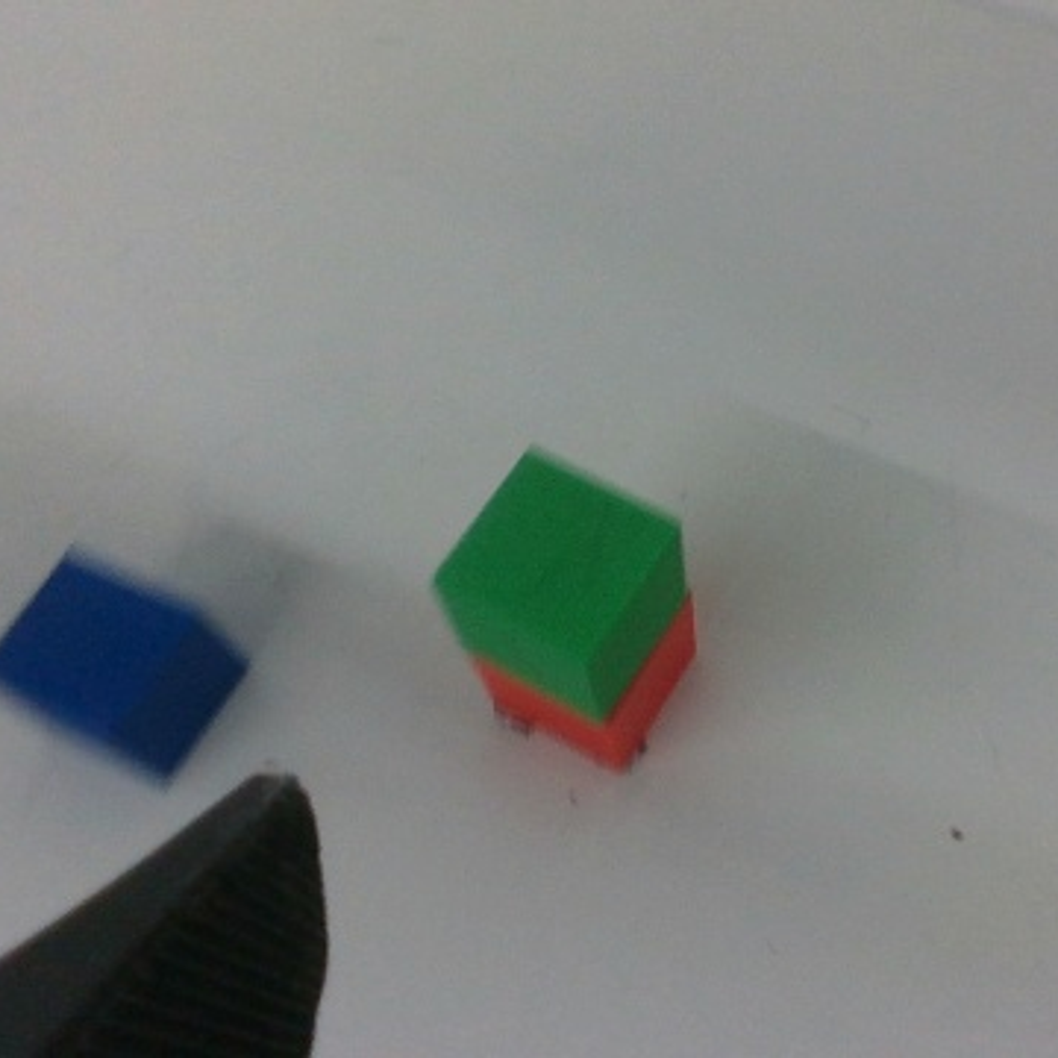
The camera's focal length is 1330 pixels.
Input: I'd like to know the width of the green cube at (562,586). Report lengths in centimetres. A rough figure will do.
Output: 7 cm
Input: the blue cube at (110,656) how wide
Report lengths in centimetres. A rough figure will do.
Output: 7 cm
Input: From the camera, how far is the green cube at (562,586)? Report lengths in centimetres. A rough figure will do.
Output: 35 cm
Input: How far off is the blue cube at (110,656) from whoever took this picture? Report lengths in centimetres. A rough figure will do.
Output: 41 cm
